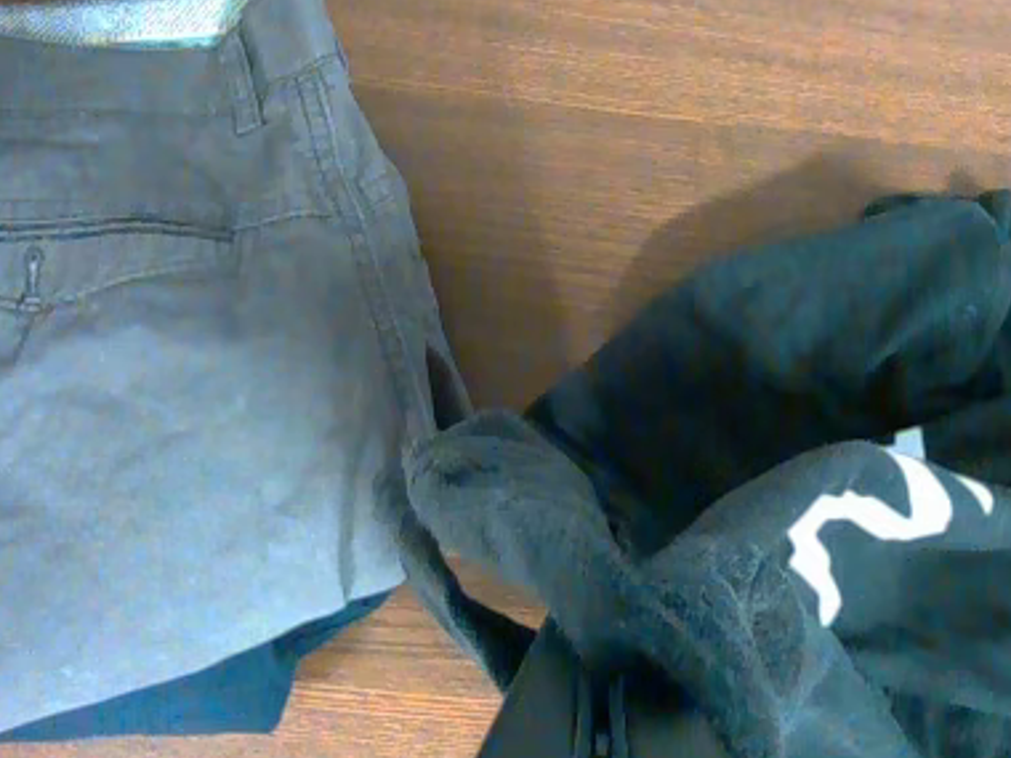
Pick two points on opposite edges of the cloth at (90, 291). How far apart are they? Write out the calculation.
Physical span: about 27.9 cm
Edges: (74, 0), (113, 696)
Span in the image = sqrt((113 - 74)^2 + (696 - 0)^2) = 697 px
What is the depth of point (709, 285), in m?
0.389
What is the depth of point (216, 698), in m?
0.320
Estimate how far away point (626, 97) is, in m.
0.439
